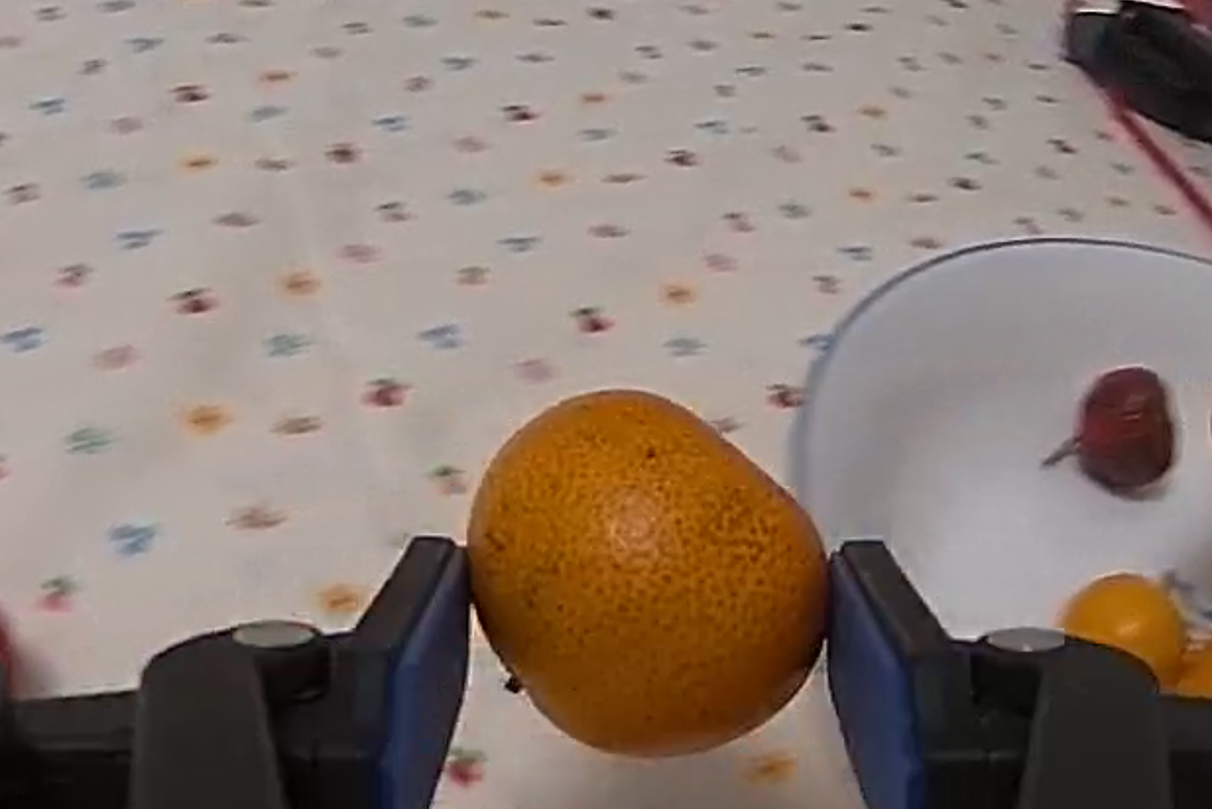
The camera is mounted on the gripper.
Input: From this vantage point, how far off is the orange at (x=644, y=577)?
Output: ~140 millimetres.
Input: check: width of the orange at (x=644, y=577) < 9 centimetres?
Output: Yes.
